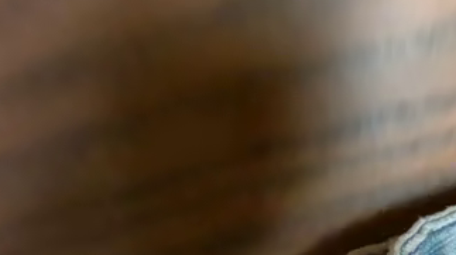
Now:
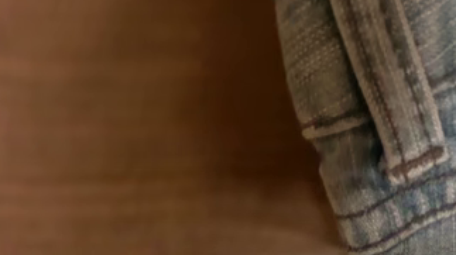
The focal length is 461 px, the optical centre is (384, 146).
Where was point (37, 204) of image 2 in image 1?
out of view
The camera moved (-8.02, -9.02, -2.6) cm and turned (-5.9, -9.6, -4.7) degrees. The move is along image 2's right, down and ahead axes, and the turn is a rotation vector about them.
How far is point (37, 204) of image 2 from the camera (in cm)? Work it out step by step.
In image 1: out of view, so can't triangulate
Depth ≈ 10.6 cm
